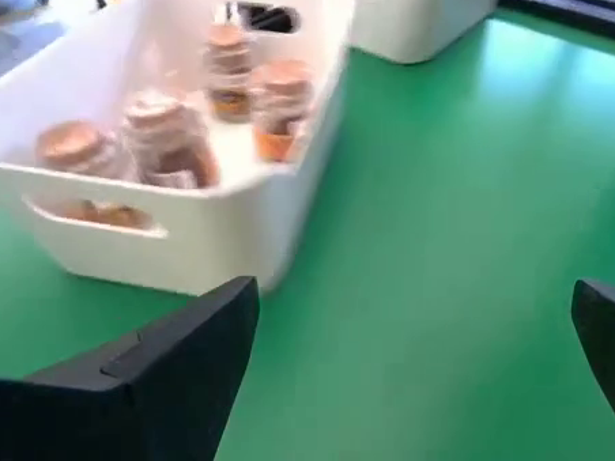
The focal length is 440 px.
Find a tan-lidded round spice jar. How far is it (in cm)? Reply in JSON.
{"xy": [229, 48], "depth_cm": 29.7}
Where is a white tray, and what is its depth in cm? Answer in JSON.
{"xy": [222, 235], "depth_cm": 18.2}
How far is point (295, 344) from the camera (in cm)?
20.6
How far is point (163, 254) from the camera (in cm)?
19.8
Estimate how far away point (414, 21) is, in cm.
35.5
